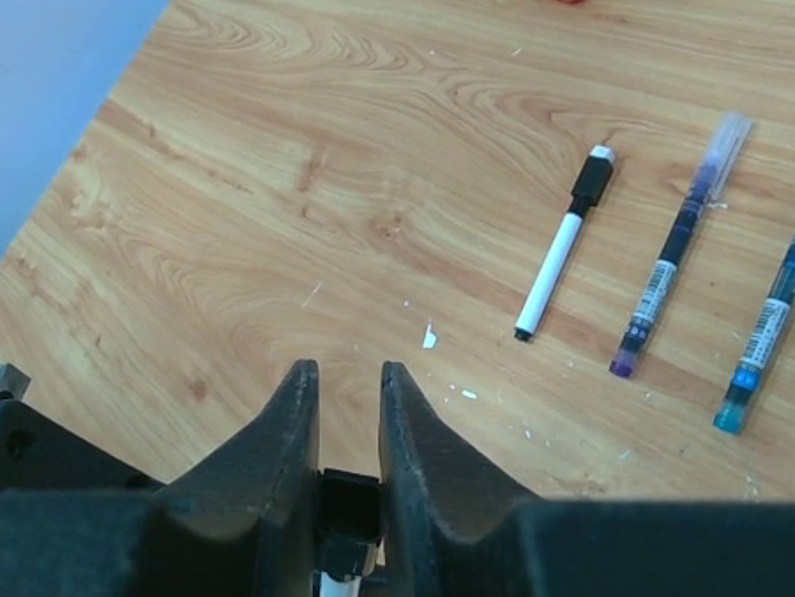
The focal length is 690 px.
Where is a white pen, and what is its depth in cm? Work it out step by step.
Location: (596, 173)
Endpoints: (524, 339), (606, 148)
Apparent size = √((606 − 524)² + (339 − 148)²) = 208 px
True size ≈ 10.9 cm
Depth = focal length × true size / apparent size = 690 × 10.9 / 208 = 36.2 cm
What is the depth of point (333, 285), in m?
0.439
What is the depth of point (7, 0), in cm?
65.0
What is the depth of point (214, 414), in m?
0.452
